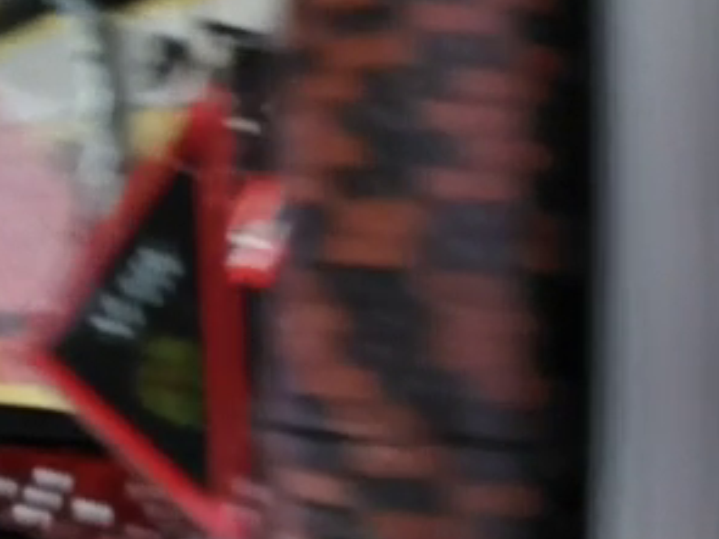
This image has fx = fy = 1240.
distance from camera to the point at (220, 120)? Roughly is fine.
approximately 6 inches
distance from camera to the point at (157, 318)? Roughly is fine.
approximately 7 inches
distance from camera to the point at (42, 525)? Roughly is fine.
approximately 8 inches
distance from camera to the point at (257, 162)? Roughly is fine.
approximately 6 inches
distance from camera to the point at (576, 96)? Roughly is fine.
approximately 5 inches
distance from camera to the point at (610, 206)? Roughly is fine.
approximately 5 inches
